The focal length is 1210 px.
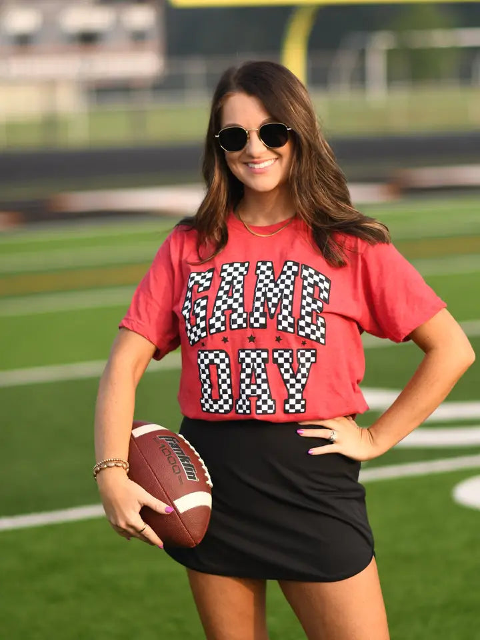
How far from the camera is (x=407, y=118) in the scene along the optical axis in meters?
31.9

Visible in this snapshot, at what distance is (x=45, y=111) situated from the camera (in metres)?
29.6

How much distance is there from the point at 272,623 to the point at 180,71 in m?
28.5

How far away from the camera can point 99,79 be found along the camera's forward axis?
48.0 m

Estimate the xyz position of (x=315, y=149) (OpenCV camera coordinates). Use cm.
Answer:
(17, -39, 273)

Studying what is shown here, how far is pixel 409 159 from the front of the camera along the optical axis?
24203 mm

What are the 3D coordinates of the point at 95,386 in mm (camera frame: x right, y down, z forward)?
(-965, 443, 8070)

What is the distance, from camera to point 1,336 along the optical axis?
1016 cm

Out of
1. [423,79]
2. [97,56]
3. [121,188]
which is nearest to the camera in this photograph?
[121,188]

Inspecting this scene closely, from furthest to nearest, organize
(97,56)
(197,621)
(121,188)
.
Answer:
(97,56)
(121,188)
(197,621)

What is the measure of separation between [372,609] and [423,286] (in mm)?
723

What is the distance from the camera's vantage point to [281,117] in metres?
2.66

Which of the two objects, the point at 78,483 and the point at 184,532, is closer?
the point at 184,532

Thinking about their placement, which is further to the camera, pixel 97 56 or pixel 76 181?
pixel 97 56

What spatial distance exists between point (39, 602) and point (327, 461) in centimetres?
223

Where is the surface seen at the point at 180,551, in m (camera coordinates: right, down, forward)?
(-0.14, 0.53, 2.77)

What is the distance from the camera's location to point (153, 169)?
22344mm

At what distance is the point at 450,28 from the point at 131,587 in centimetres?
6783

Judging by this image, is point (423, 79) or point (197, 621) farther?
point (423, 79)

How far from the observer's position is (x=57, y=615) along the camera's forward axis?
447cm

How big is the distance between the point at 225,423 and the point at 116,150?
20.8 metres

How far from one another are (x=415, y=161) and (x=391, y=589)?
20.2 metres

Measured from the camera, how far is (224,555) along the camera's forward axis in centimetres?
272
